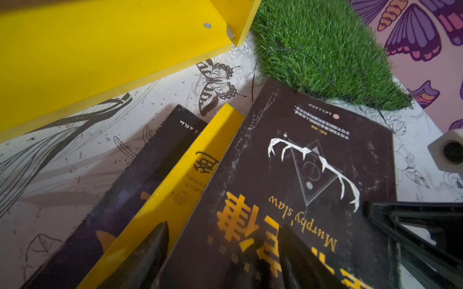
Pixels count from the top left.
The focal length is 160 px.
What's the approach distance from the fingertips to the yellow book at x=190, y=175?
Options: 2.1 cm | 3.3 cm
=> 3.3 cm
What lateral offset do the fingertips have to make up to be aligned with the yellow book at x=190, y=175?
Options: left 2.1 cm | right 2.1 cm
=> left 2.1 cm
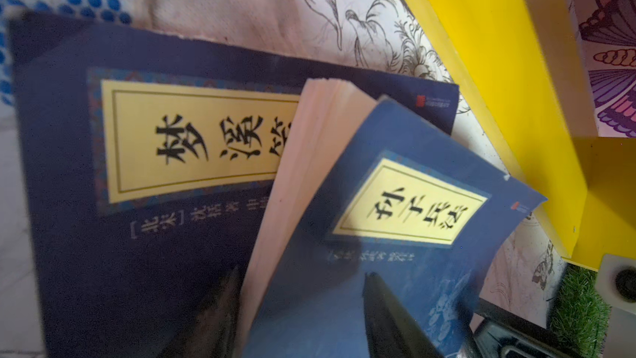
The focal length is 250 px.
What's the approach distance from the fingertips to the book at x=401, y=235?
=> 1.6 cm
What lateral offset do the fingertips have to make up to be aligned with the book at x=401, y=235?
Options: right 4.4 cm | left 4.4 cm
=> right 4.4 cm
